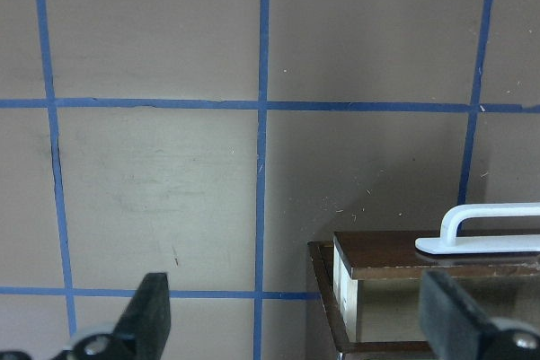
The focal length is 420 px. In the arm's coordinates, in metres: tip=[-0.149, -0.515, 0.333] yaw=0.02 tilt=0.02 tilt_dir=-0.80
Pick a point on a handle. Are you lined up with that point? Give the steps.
Handle: at (459, 213)
Spot straight below the gripper: (276, 143)
Offset right in the picture ≈ 0.142 m
Offset up in the picture ≈ -0.035 m
Picture right, in the arm's axes = (cos(yaw), sin(yaw)) = (cos(0.02), sin(0.02)) = (1.000, 0.020)
Picture up, in the arm's axes = (-sin(yaw), cos(yaw)) = (-0.020, 1.000)
Move = offset right · picture right + offset up · picture up = 0.142 · (1.000, 0.020) + (-0.035) · (-0.020, 1.000) = (0.143, -0.032) m
Goal = tip + move = (-0.149, -0.515) + (0.143, -0.032) = (-0.006, -0.547) m
Length of the move = √(0.143² + (-0.032)²) = 0.147 m
Lined up (within 0.02 m)? 0.147 ≥ 0.02, so no
